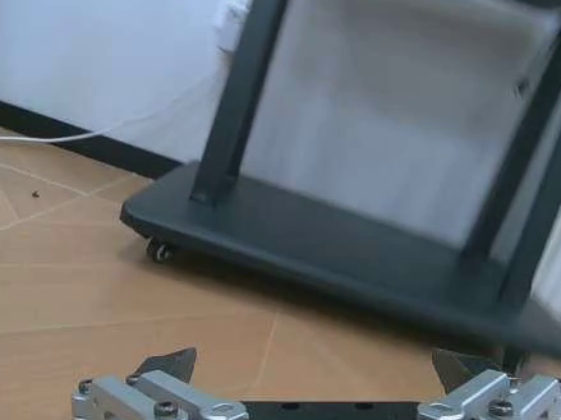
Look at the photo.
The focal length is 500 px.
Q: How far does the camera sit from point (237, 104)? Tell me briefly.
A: The camera sees point (237, 104) at a depth of 76.8 centimetres.
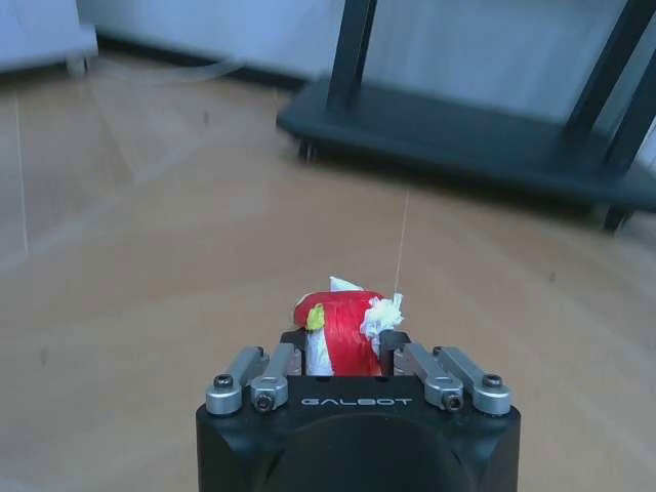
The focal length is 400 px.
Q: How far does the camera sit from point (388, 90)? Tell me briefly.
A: The camera sees point (388, 90) at a depth of 94.0 centimetres.
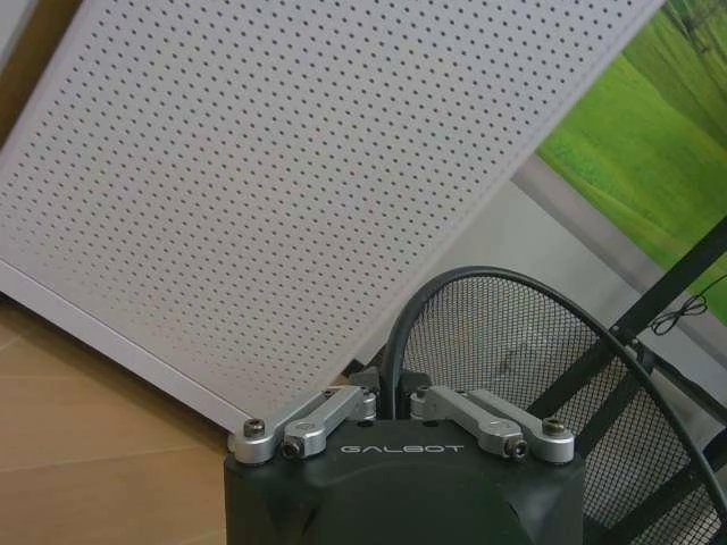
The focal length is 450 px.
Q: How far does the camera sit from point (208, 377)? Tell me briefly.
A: The camera sees point (208, 377) at a depth of 65.0 centimetres.
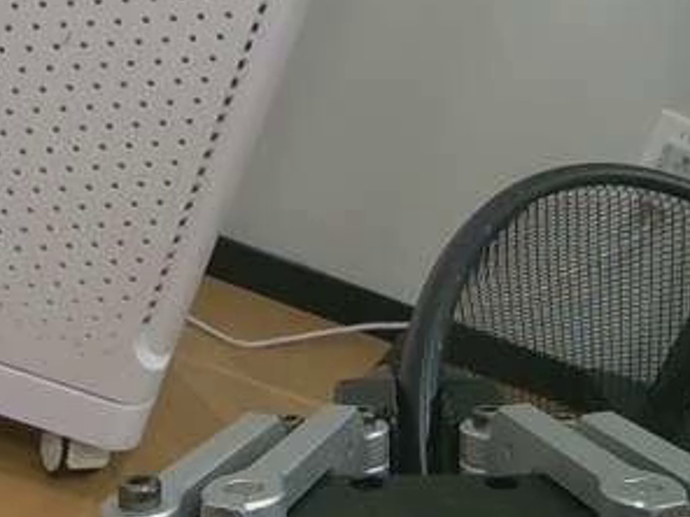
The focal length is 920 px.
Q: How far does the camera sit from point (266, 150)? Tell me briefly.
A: The camera sees point (266, 150) at a depth of 115.6 centimetres.
